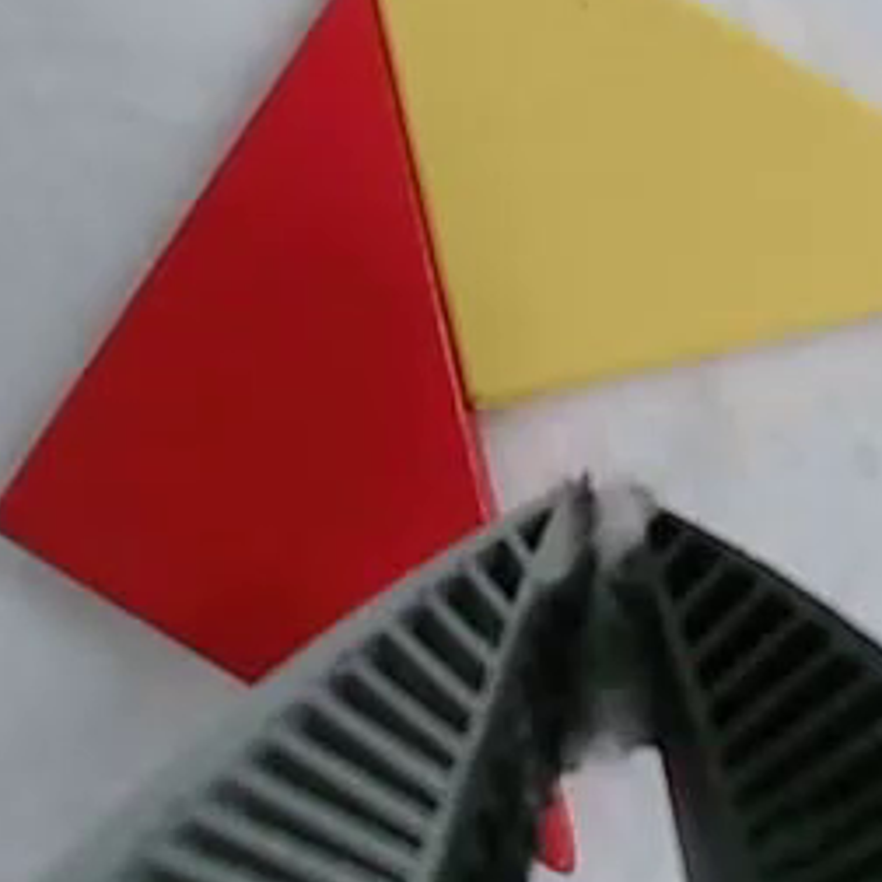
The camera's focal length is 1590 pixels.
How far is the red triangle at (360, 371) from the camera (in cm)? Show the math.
Real size ≈ 3.7 cm
Edges: (169, 244), (478, 450)
Size in pixels = sqrt((478 - 169)^2 + (450 - 244)^2) = 371 px
Distance from the camera = focal length * real size / size in pixels = 1590 * 3.7 / 371 = 15.9 cm
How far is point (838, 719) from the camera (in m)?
0.100
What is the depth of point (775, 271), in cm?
15.8
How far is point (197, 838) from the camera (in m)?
0.088
